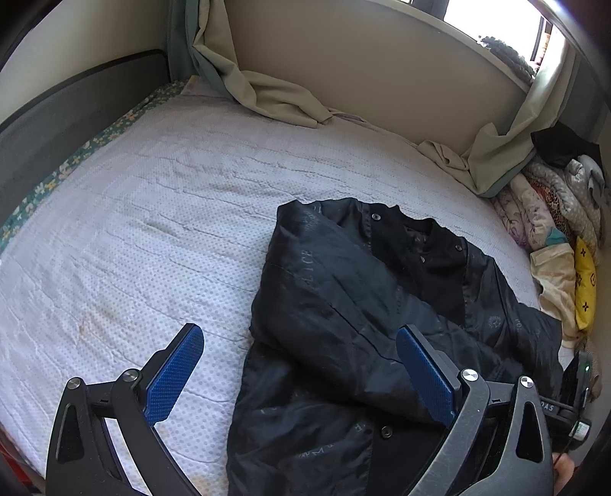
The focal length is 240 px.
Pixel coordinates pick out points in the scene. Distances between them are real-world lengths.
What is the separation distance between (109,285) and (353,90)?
0.916m

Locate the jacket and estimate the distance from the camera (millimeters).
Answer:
(363, 305), 256 millimeters

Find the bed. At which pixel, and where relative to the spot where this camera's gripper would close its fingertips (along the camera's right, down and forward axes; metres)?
[134,229], offset (-0.266, -0.081, 0.180)

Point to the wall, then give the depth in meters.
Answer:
(363,76), 0.632 meters

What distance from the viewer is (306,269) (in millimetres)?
256

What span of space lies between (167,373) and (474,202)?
0.867 meters

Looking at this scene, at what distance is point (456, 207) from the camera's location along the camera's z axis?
1.795 feet

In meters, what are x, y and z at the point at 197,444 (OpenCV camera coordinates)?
(-0.103, 0.190, 0.166)

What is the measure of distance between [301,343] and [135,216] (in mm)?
338

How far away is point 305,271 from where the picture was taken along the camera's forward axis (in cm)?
25.5

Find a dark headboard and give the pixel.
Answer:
(76, 115)

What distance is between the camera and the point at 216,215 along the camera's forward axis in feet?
1.196

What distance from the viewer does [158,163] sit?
0.419 m

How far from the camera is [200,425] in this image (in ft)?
0.591

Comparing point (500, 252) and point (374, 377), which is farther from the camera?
point (500, 252)

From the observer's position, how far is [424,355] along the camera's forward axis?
0.082 meters

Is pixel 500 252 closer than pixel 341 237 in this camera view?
No

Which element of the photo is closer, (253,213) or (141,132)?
(253,213)

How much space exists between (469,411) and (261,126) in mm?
696

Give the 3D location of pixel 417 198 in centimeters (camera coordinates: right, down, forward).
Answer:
(29.9, -14.9, 52.0)

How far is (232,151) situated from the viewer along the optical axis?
1.588ft
